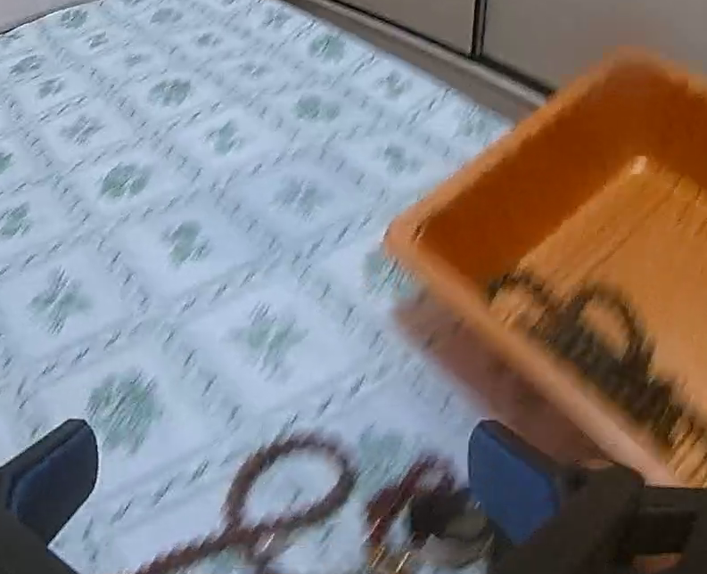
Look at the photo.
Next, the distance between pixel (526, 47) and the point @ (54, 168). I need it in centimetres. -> about 124.9cm
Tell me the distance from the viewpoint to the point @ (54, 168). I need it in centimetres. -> about 47.4cm
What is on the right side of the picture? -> It is an orange rectangular tub with some dark, looped items inside.
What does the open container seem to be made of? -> Orange plastic
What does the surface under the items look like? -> It is a pale surface with a checked pattern and green floral motifs.
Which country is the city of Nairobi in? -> Kenya
